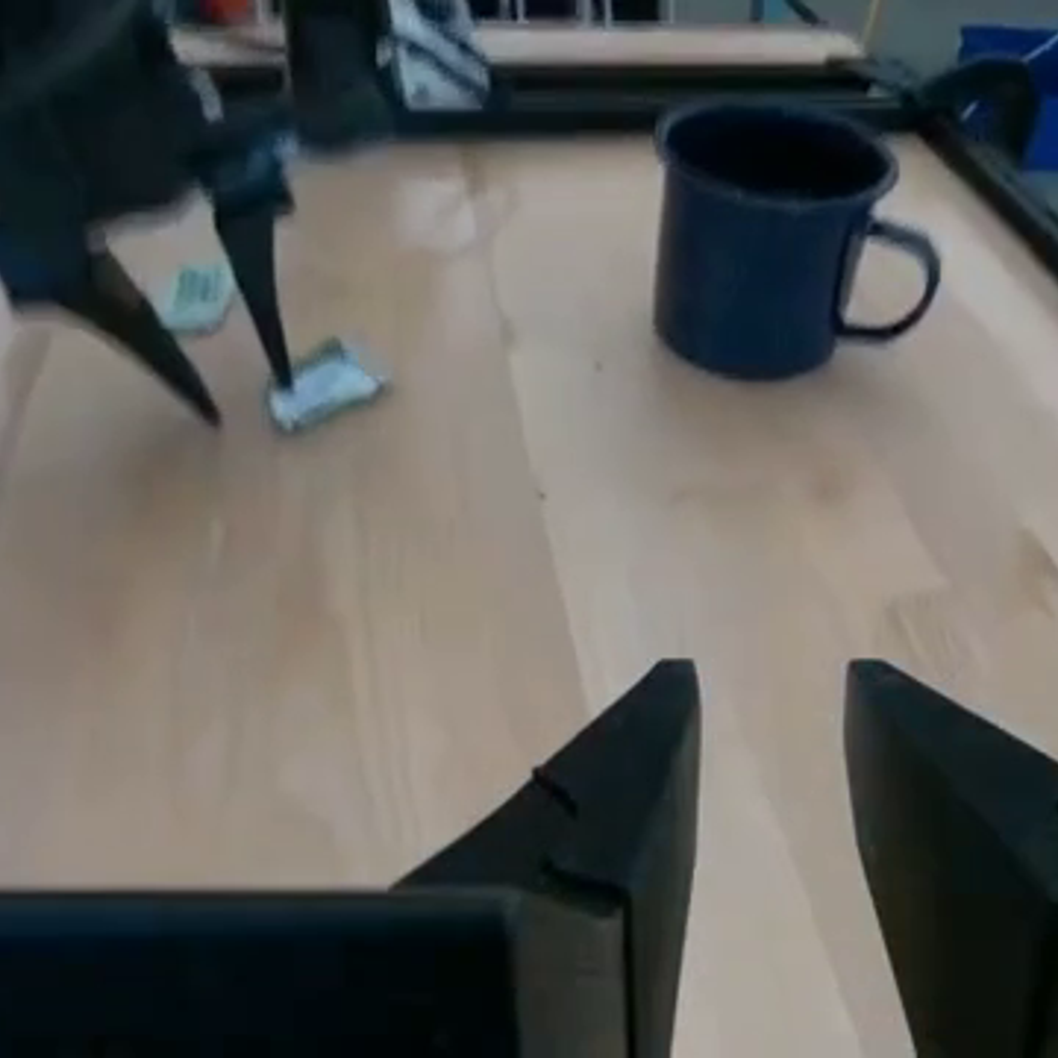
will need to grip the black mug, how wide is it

Something like 11.5 centimeters.

